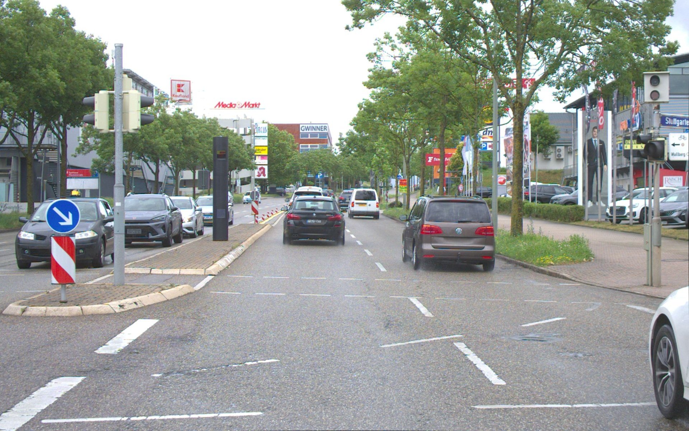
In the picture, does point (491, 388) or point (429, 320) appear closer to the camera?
point (491, 388)

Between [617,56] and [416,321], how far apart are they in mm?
21657

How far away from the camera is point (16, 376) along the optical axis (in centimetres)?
1026

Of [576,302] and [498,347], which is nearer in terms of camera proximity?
[498,347]

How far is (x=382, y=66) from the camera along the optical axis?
183ft

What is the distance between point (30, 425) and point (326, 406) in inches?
83.7

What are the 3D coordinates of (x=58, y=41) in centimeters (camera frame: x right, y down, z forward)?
(-1345, -799, 5822)

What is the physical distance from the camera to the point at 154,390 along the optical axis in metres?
9.55

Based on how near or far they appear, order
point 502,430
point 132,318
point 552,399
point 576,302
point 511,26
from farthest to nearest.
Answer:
point 511,26, point 576,302, point 132,318, point 552,399, point 502,430

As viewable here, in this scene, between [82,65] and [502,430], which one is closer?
[502,430]

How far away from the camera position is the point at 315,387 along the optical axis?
32.3ft

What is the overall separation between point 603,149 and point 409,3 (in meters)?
24.3

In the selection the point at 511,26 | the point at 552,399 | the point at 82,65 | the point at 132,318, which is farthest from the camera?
the point at 82,65

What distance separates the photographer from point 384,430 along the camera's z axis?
8023 millimetres

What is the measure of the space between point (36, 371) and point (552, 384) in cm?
437

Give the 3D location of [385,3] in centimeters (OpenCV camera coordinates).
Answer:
(125, -590, 3523)

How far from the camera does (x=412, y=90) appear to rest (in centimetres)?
5391

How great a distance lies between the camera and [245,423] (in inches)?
323

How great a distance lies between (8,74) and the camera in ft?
169

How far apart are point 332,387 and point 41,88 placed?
4559cm

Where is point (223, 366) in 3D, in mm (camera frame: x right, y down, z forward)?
(-1053, 1371, 10899)

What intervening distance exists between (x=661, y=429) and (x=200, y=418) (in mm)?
3113

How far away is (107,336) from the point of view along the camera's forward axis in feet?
43.6
